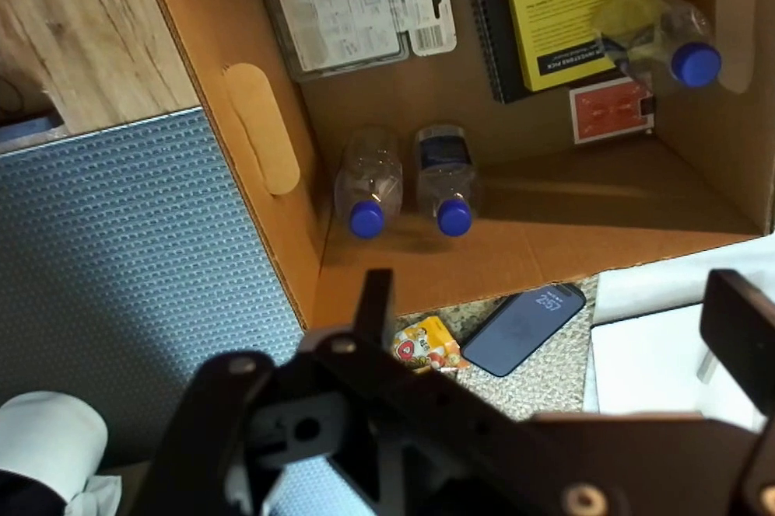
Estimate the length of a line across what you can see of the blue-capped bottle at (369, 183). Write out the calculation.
Actual span ≈ 6.2 cm
Endpoints: (335, 183), (401, 183)
Span in the image = 401 − 335 = 66 px
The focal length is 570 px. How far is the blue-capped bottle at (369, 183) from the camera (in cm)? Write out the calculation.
Distance = focal length × actual span ÷ span in the image = 570 × 6.2 ÷ 66 = 53.5 cm
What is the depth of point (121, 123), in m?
1.45
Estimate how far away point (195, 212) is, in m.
1.58
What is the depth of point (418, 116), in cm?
63.6
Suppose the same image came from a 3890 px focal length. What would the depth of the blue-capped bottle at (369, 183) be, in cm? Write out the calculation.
Distance = focal length × actual span ÷ span in the image = 3890 × 6.2 ÷ 66 = 365.4 cm
